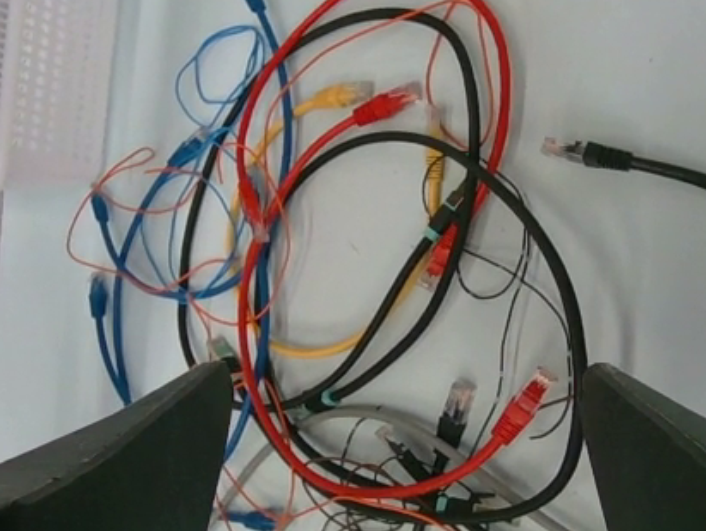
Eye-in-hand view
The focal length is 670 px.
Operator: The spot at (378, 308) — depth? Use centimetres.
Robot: About 41.4 cm.
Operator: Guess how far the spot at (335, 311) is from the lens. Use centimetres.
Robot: About 43.6 cm.
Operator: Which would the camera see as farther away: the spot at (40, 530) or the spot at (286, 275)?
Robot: The spot at (286, 275).
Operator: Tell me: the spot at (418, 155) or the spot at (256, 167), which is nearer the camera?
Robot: The spot at (418, 155).
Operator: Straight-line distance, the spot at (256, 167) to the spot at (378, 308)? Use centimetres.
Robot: About 14.8 cm.
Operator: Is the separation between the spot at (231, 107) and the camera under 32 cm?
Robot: No.
